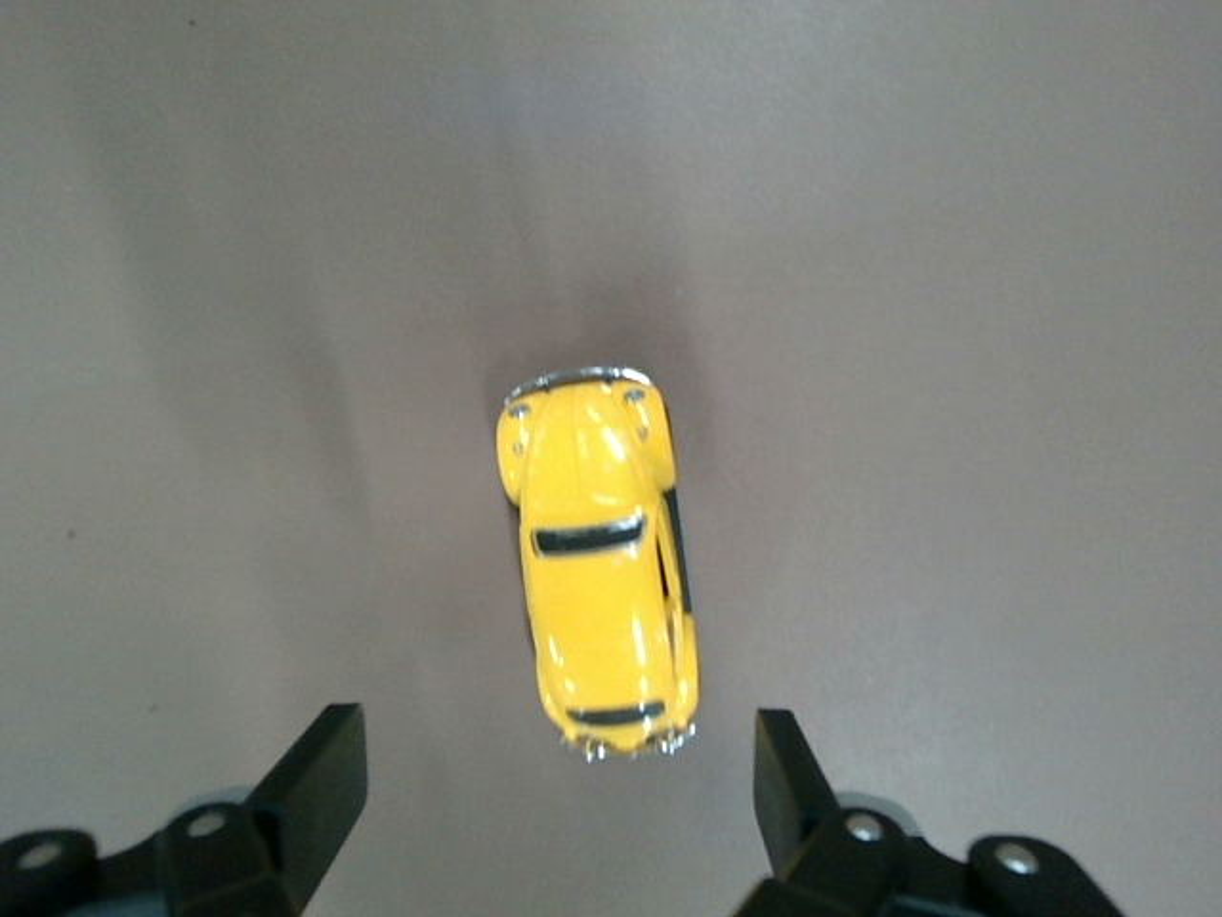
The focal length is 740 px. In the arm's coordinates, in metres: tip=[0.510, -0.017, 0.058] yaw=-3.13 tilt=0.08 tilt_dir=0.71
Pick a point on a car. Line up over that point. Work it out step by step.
Car: pixel (596, 583)
Going straight down, the gripper lands at: (580, 671)
Error right in the image: about 0.005 m
Error up in the image: about 0.024 m
Image right, in the arm's axes = (cos(yaw), sin(yaw)) = (cos(-3.13), sin(-3.13)) = (-1.000, -0.012)
Image up, in the arm's axes = (-sin(yaw), cos(yaw)) = (0.012, -1.000)
Move = error right * image right + error up * image up = 0.005 * (-1.000, -0.012) + 0.024 * (0.012, -1.000) = (-0.005, -0.024) m
Goal = tip + move = (0.510, -0.017) + (-0.005, -0.024) = (0.505, -0.041) m
Distance to move = sqrt((-0.005)^2 + (-0.024)^2) = 0.025 m
Already lined up (within 0.02 m)? 0.025 >= 0.02, so no
